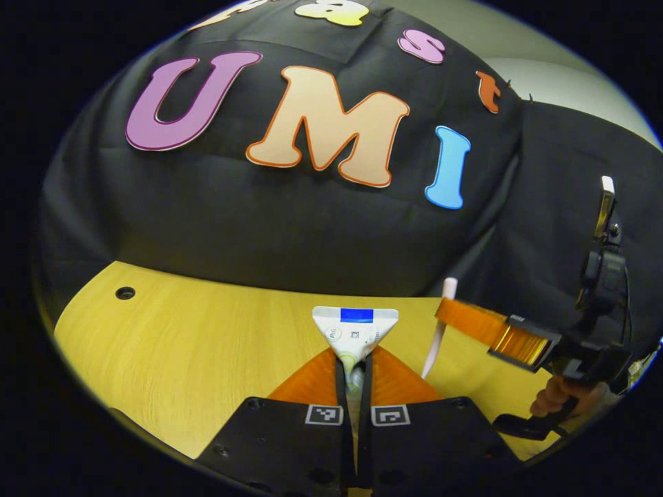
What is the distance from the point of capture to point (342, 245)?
563 millimetres

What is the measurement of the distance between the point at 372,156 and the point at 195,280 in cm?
56.3

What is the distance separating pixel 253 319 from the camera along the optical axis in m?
0.409

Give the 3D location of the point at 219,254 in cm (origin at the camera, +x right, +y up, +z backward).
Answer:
(-27.2, -1.5, -48.9)

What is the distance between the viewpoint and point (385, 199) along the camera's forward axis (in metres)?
0.541

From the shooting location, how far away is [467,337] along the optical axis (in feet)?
1.604

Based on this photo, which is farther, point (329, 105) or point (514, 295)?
point (514, 295)

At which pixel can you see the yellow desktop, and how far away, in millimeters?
(193,345), 279 millimeters

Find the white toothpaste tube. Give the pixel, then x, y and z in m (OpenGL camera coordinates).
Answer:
(355, 330), at (0.012, -0.052, -0.115)

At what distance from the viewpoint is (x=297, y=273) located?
555 millimetres

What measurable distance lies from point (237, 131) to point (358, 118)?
0.279 meters

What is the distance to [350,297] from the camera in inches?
24.65

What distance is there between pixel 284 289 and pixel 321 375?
1.622ft

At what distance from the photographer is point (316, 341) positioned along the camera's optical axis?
38.7 cm

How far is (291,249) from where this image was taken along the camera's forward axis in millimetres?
526

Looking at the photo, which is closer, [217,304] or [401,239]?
[217,304]

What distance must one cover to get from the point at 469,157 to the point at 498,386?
2.435ft

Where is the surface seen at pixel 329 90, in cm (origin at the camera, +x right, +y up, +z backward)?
(-2.1, 41.5, -38.9)

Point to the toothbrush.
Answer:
(434, 351)
